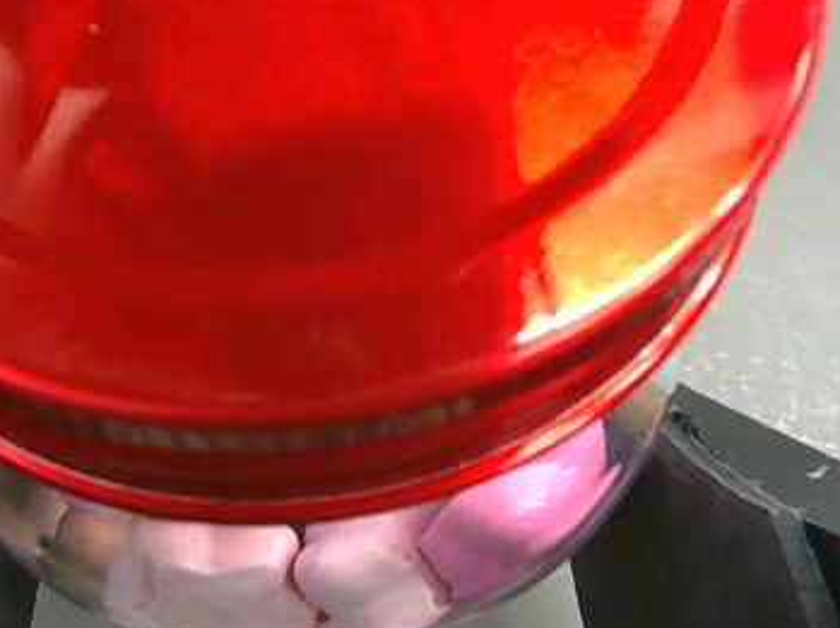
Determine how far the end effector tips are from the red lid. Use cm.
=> 10.5
